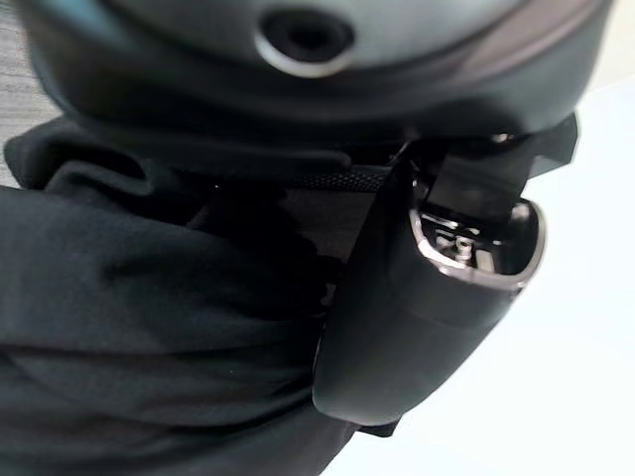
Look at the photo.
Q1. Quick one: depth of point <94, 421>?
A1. It's 4.0 in away.

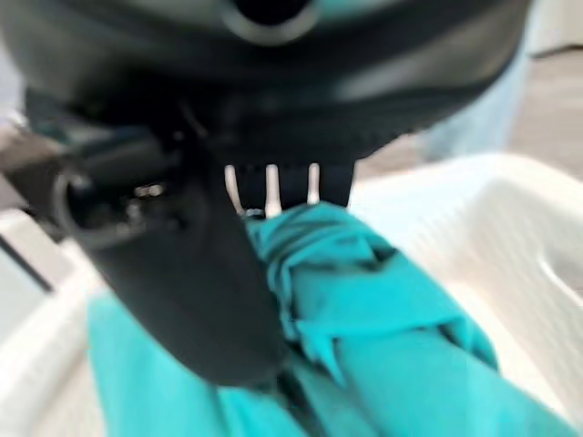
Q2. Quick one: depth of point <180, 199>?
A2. It's 2.4 in away.

